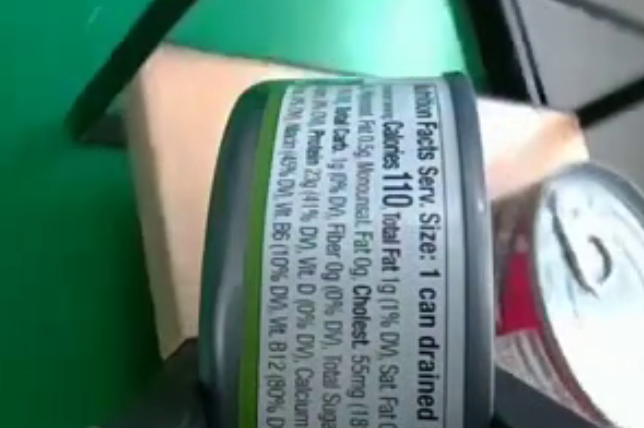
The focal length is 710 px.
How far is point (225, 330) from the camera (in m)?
0.085
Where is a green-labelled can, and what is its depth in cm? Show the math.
Location: (348, 339)
Edges: (199, 343), (487, 343)
Size in pixels = 487 − 199 = 288 px
True size ≈ 3.4 cm
Distance from the camera = focal length × true size ÷ size in pixels = 710 × 3.4 ÷ 288 = 8.4 cm
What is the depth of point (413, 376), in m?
0.080
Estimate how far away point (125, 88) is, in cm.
18.2
